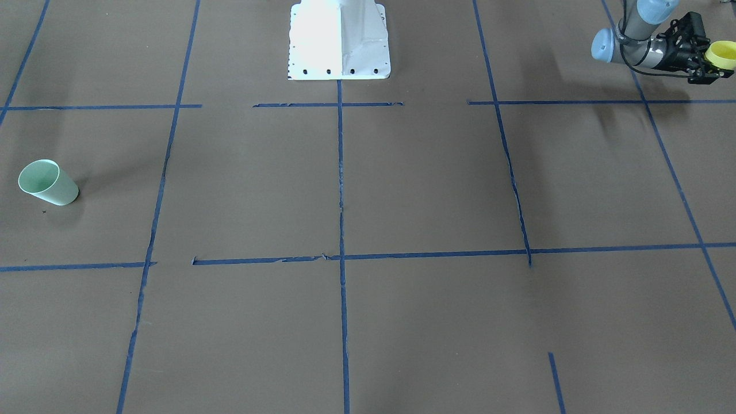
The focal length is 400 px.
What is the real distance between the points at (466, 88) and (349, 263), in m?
0.56
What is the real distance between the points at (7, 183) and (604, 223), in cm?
132.2
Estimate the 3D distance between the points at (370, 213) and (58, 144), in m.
0.74
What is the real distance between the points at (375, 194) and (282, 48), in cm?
49.4
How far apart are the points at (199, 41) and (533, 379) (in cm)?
113.0
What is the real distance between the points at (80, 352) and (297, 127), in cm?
63.3
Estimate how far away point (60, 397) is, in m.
0.71
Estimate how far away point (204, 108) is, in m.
0.97
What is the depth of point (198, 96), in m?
0.99
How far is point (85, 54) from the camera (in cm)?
102.6
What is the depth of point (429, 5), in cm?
115.7
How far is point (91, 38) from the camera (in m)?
1.05
